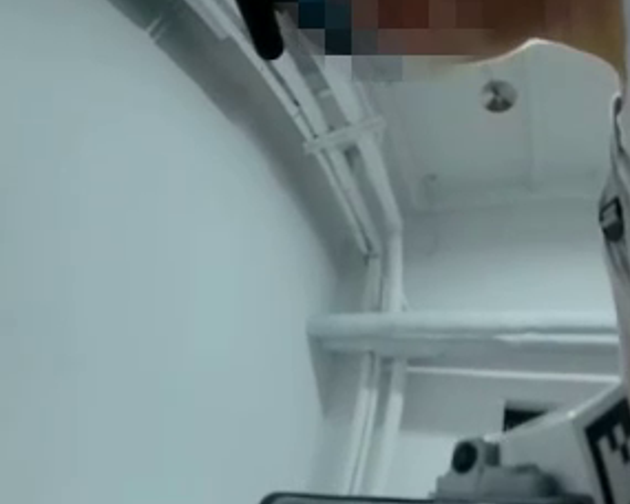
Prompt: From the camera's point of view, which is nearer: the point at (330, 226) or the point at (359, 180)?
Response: The nearer one is the point at (359, 180).

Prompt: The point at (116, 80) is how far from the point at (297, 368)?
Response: Looks like 1.6 m.

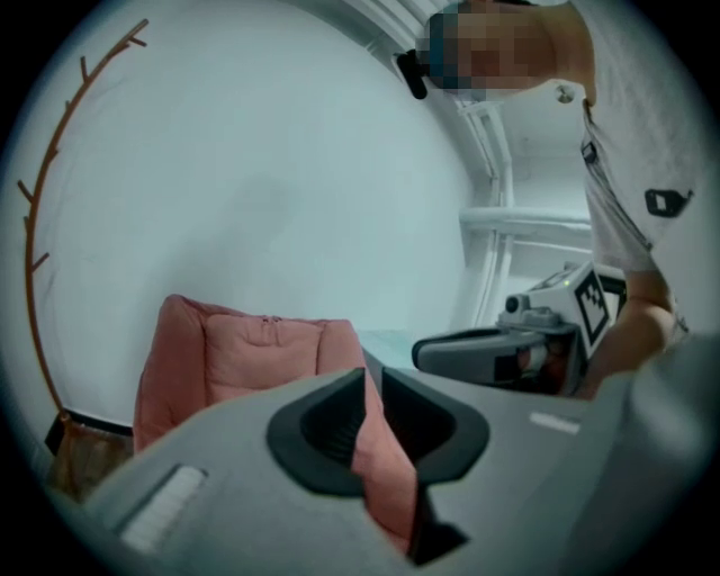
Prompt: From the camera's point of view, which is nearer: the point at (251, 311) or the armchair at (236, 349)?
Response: The nearer one is the armchair at (236, 349).

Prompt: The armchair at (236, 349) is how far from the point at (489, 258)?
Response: Looks like 2.2 m.

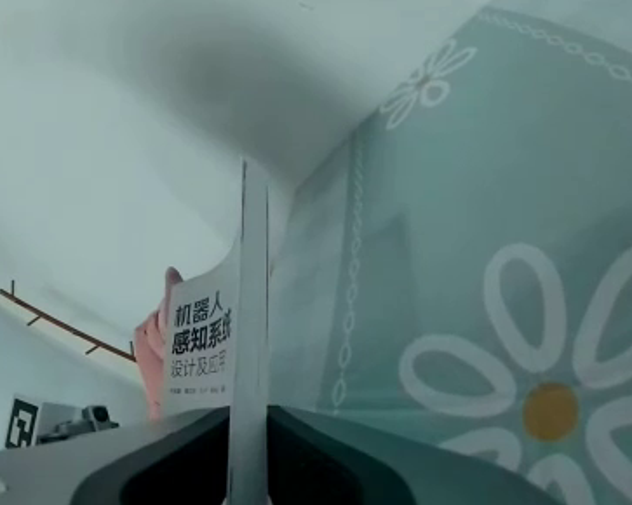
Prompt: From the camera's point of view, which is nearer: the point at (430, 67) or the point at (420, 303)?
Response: The nearer one is the point at (420, 303).

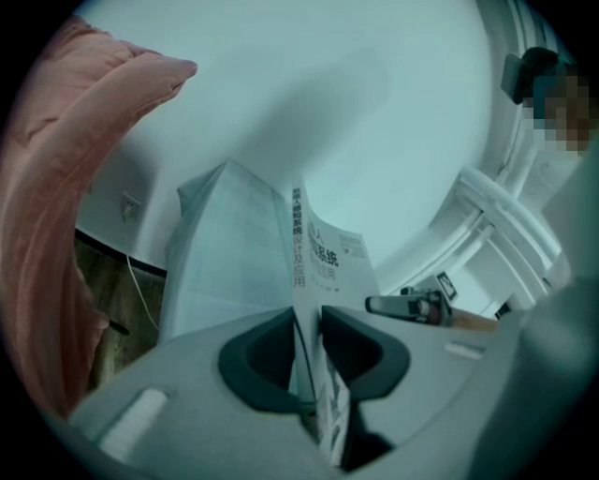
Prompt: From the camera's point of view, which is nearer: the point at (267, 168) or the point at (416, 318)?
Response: The nearer one is the point at (416, 318).

